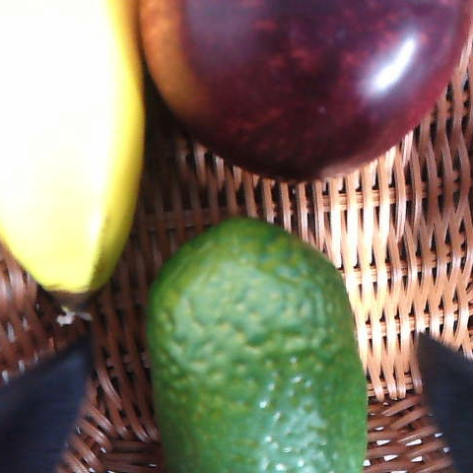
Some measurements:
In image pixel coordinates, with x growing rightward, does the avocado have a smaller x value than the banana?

No

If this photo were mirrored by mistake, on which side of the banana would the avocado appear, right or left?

Left

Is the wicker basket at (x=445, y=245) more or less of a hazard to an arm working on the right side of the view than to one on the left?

More

